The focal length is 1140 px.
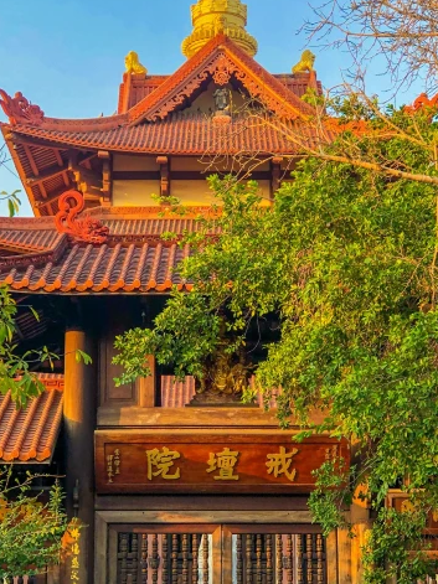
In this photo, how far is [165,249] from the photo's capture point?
11.9 m

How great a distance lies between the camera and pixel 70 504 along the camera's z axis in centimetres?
1083

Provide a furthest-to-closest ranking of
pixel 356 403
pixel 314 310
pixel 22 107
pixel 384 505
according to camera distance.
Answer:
pixel 22 107
pixel 384 505
pixel 314 310
pixel 356 403

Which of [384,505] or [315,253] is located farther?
[384,505]

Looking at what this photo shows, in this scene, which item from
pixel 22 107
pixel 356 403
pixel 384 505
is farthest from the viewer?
pixel 22 107

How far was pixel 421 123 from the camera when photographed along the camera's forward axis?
877 cm

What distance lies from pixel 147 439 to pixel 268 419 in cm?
120

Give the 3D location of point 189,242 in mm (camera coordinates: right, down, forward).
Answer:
(-261, -435, 9983)

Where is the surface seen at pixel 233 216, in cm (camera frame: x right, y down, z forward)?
(13, -66, 989)

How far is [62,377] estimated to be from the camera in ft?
38.6

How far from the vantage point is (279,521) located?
11.0 meters

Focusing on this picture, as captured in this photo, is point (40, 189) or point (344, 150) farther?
point (40, 189)

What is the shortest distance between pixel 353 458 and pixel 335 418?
2.76 m

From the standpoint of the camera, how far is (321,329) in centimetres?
850

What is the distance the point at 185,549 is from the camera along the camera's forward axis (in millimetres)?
11042

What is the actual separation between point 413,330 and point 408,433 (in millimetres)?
670

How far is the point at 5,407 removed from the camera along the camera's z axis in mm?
11348

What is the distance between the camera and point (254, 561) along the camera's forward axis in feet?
36.2

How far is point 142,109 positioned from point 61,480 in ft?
21.6

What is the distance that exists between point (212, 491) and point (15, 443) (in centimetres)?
197

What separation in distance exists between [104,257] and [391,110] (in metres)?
3.87

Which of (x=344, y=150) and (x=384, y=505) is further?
(x=384, y=505)

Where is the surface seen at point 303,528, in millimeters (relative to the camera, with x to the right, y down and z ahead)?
(822, 2309, 11032)
